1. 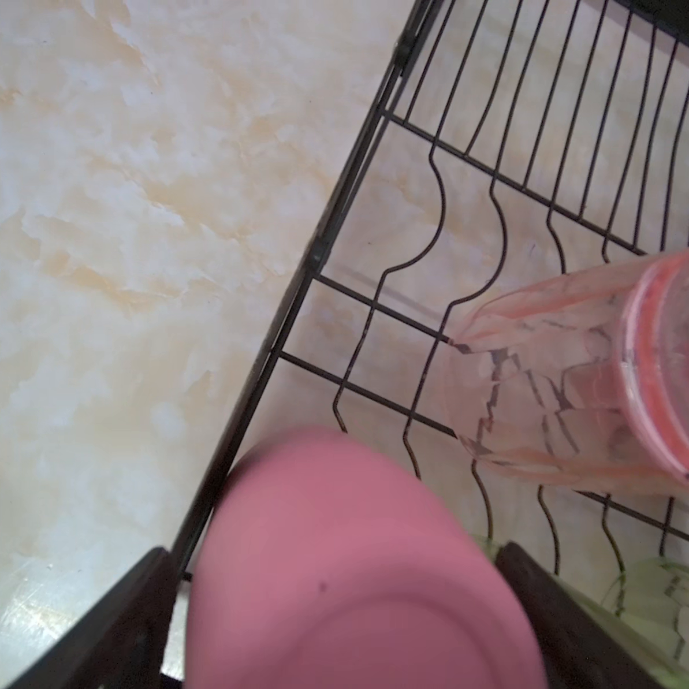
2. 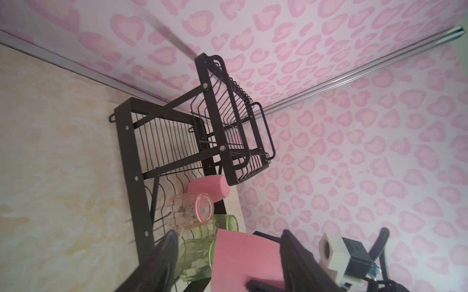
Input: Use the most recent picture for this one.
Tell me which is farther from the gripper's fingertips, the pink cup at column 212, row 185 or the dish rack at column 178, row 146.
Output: The dish rack.
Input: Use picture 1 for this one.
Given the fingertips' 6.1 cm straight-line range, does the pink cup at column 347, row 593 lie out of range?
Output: No.
